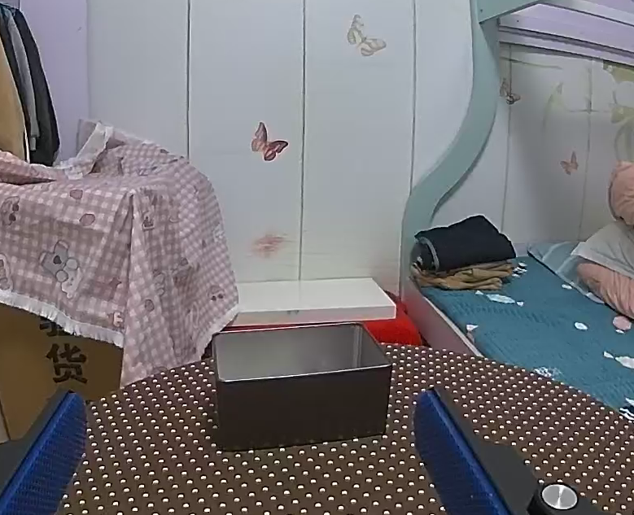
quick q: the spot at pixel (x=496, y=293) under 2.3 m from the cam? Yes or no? yes
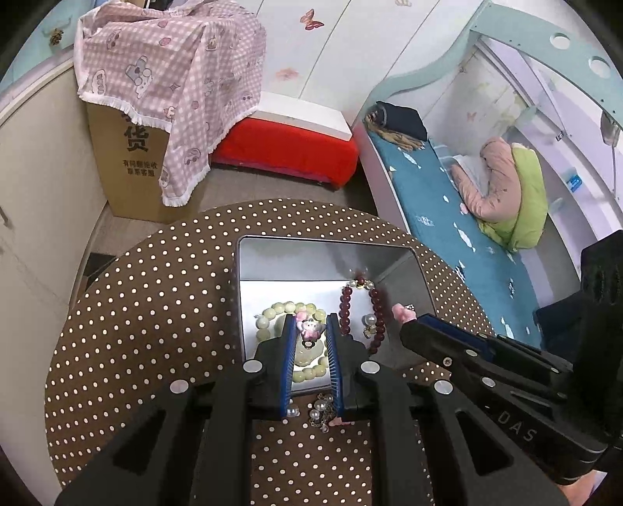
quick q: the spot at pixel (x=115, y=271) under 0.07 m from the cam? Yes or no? no
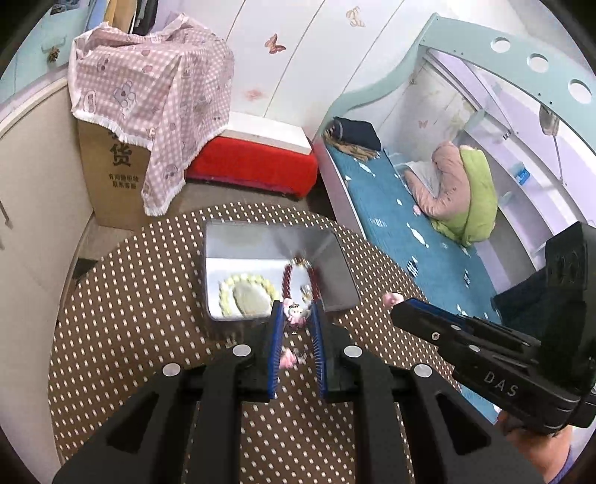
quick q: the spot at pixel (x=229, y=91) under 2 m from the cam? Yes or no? yes
